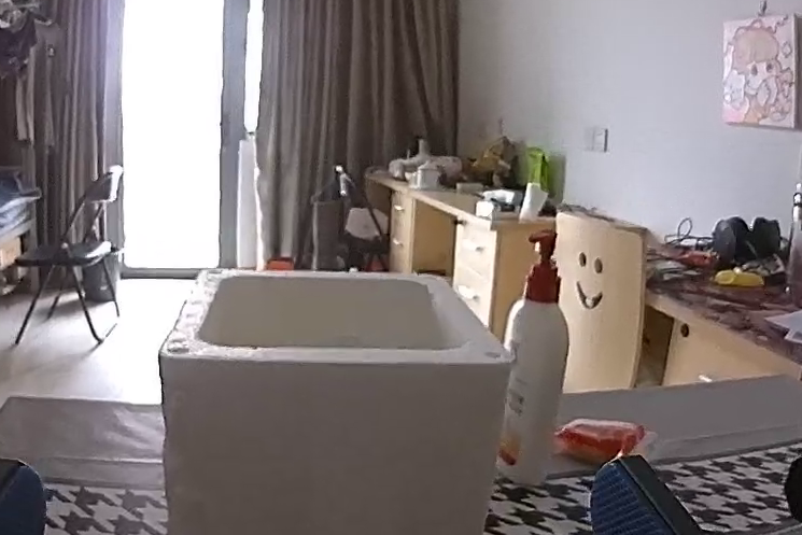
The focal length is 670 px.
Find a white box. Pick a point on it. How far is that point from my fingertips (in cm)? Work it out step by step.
Where the fingertips would meet: pixel (314, 442), depth: about 13.1 cm
White box: pixel (332, 410), depth: about 30.5 cm
Forward = object depth - fingertip depth = 30.5 - 13.1 = 17.4 cm
Right of the fingertips: about 0.8 cm
Down from the fingertips: about 3.1 cm
Total distance = sqrt(forward^2 + right^2 + down^2) = sqrt(17.4^2 + 0.8^2 + 3.1^2) = 17.7 cm
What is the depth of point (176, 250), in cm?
398.9
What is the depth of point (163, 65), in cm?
376.4
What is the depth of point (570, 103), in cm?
248.7
